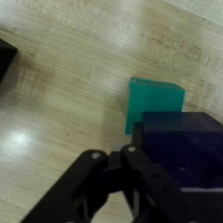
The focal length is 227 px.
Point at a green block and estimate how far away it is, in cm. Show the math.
Location: (155, 98)
Edge pixels: (127, 106), (181, 110)
Size in the image = sqrt((181 - 127)**2 + (110 - 106)**2) = 54 px
Actual size ~ 4.3 cm
Distance from the camera = focal length * actual size / size in the image = 227 * 4.3 / 54 = 18.1 cm
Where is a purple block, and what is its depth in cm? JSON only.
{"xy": [187, 157], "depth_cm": 13.1}
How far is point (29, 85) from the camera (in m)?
0.225
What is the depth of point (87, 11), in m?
0.211
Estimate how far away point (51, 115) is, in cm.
23.2
